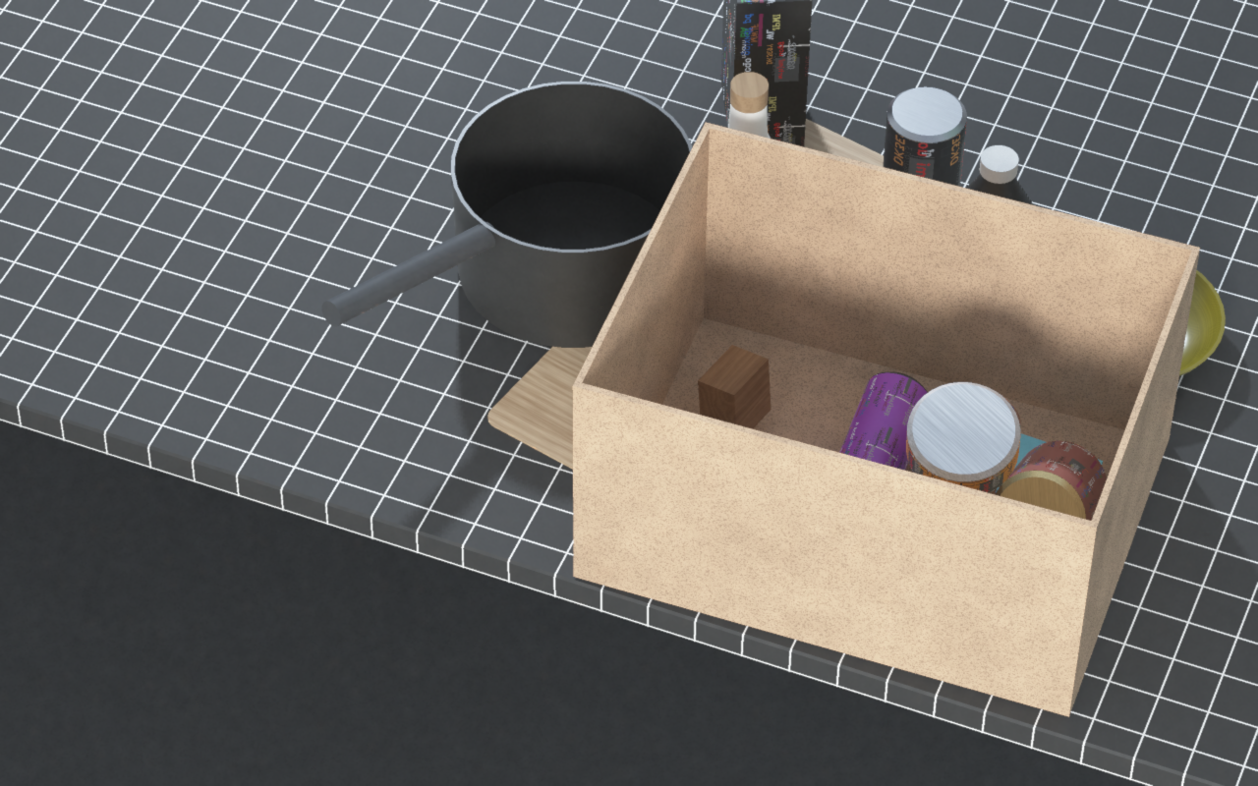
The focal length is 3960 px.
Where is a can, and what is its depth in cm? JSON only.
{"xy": [963, 436], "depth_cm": 296.5}
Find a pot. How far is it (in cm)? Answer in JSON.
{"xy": [545, 210], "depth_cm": 335.5}
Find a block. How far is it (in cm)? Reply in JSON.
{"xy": [736, 388], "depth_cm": 311.5}
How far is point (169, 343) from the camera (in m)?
3.257
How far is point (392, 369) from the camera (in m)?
3.238
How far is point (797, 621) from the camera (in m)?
3.032
